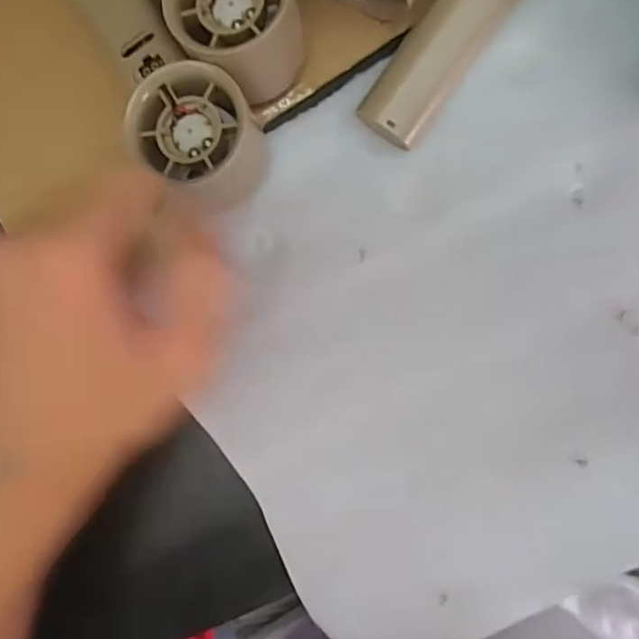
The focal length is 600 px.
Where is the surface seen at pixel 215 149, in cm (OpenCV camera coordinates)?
(-4.7, -7.6, 26.1)

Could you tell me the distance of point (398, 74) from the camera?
28.3 cm

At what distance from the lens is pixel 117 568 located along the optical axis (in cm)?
33.5

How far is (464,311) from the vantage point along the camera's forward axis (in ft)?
1.039

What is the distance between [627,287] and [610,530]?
118mm

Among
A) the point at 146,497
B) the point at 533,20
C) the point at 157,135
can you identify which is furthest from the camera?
the point at 146,497

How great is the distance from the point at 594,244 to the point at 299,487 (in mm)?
192

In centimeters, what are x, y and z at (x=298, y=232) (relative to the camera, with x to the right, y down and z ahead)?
(-1.2, -4.6, 31.5)

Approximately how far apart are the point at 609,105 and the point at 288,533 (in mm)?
269

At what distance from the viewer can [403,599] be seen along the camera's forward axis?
1.061 ft

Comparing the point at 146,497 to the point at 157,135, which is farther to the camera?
the point at 146,497

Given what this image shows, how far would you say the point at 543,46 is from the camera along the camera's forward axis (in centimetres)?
29.8

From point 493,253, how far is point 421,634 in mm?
197

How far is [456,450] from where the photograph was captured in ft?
1.052

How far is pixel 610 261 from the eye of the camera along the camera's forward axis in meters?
0.306

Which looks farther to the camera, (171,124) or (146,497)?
(146,497)

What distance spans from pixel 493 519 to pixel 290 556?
0.344ft

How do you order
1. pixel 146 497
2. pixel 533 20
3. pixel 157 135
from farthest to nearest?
pixel 146 497 > pixel 533 20 > pixel 157 135

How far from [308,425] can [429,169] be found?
14.7 cm

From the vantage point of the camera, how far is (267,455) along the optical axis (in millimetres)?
323

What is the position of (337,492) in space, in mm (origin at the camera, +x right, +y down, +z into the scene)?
(8, 92, 327)

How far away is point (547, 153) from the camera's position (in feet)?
0.996

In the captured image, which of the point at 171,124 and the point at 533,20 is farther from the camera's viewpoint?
the point at 533,20
